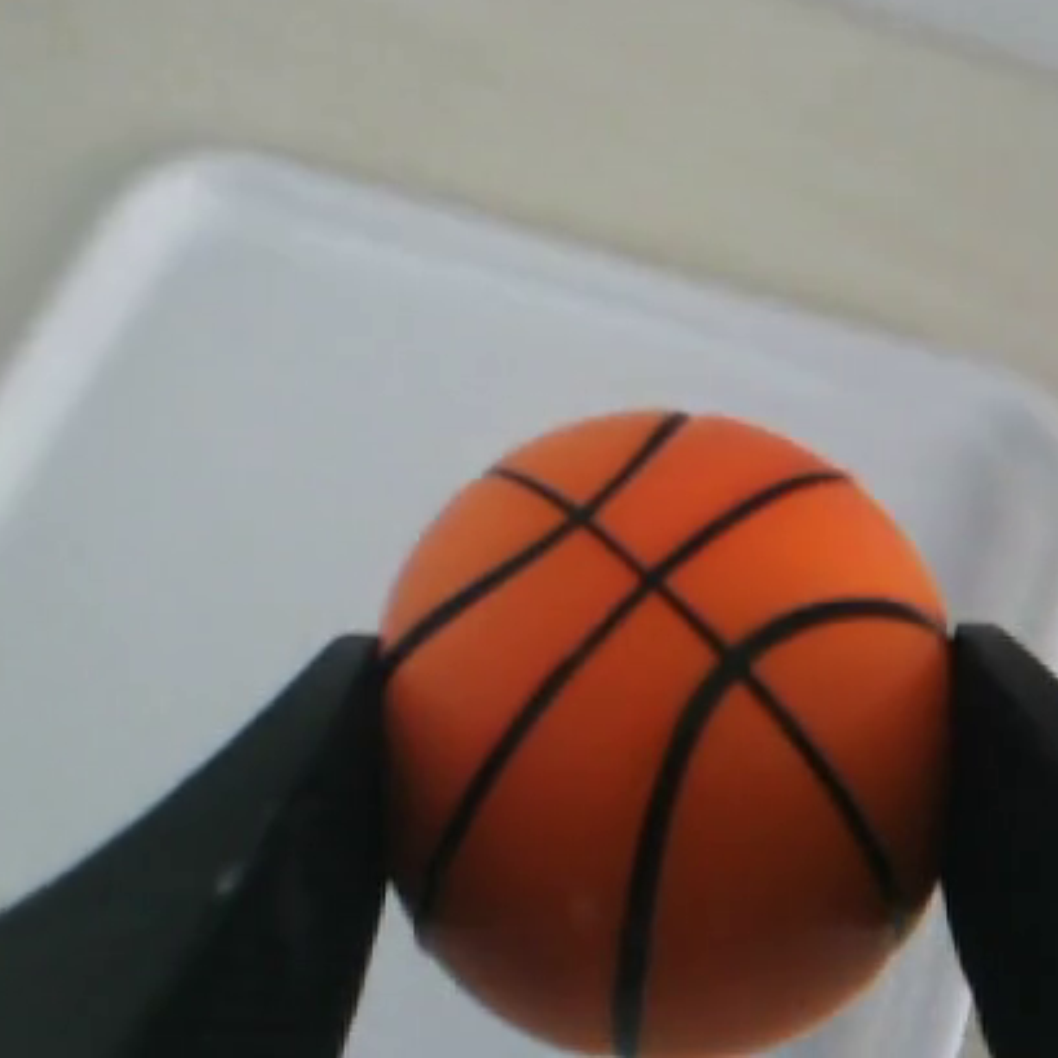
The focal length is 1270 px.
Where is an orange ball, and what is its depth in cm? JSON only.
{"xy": [671, 650], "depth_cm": 9.7}
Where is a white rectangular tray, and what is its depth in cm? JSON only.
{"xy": [280, 358], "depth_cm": 30.9}
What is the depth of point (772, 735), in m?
0.095
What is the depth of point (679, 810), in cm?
9.0
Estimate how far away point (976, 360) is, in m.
0.274
